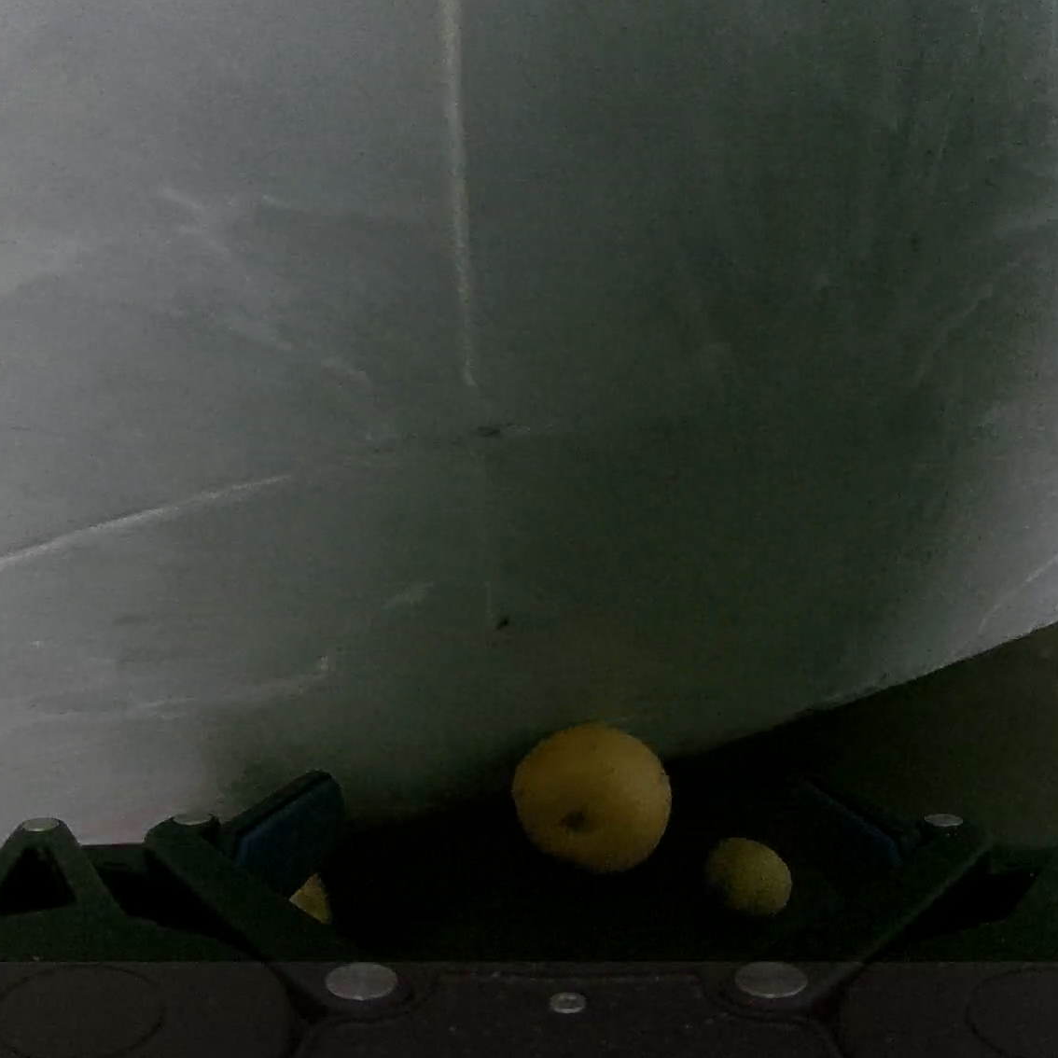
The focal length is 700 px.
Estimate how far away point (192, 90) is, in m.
0.072
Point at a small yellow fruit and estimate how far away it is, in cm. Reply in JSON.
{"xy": [746, 875], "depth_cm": 19.3}
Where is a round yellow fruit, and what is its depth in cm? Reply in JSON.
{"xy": [590, 810], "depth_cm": 19.3}
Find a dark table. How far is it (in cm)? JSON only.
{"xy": [1025, 744], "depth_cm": 24.4}
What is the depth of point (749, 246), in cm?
11.9
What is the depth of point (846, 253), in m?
0.125
